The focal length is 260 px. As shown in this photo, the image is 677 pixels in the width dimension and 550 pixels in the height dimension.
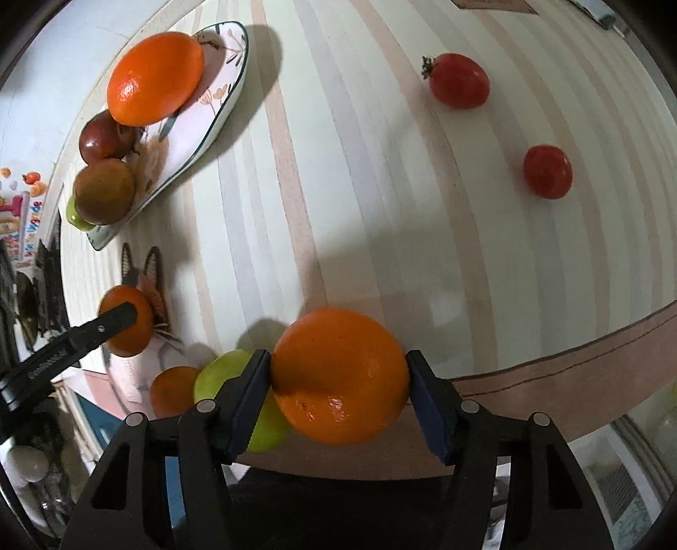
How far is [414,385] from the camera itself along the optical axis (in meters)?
0.098

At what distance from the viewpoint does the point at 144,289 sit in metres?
0.198

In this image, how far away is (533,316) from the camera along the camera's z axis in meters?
0.104

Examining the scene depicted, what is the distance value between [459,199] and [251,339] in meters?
0.144

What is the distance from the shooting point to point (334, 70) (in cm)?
12.0

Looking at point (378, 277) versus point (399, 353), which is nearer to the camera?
point (399, 353)

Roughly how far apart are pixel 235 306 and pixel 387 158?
0.415ft

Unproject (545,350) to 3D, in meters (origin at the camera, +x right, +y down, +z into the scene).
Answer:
(0.110, 0.034, 0.103)

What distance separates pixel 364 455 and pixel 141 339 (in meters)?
0.193

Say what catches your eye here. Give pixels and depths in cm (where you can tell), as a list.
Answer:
- loose green apple [230,372]
- striped table [360,190]: 12.6 cm
- small orange fruit [171,389]: 14.0 cm

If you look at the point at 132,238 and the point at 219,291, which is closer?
the point at 219,291

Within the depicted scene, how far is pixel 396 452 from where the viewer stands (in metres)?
0.138

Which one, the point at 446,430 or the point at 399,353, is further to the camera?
the point at 399,353

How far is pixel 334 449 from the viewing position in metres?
0.151

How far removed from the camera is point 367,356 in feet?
0.312

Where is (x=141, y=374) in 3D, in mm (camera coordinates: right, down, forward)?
(-222, 100, 226)

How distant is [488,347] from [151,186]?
26.6cm

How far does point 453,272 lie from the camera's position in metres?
0.116
